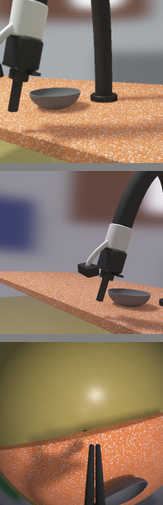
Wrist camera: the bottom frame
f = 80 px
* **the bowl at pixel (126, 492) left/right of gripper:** right
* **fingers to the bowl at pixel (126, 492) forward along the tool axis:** 0.8 cm
